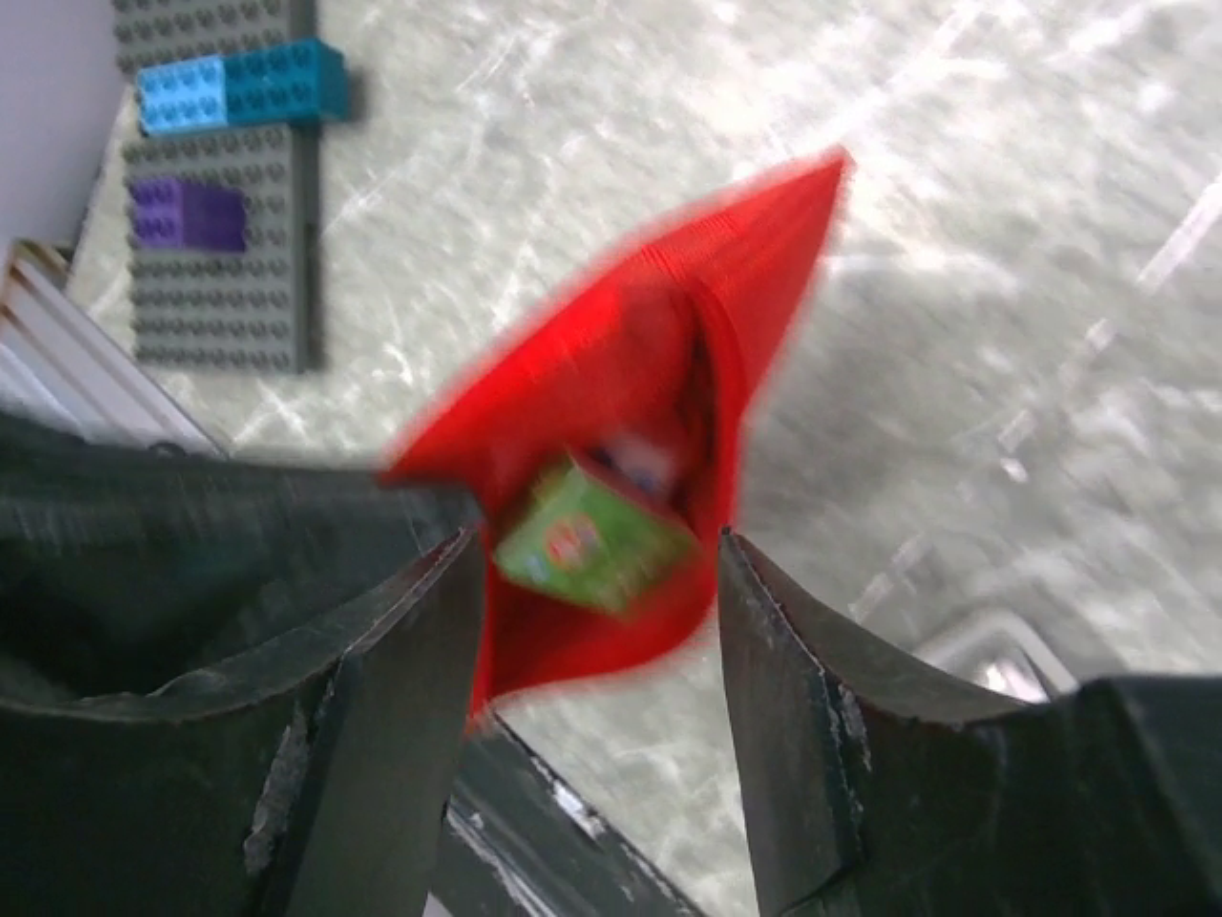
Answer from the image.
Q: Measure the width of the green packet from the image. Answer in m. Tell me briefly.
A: 0.038 m
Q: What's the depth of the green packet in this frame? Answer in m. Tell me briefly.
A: I'd say 0.190 m.
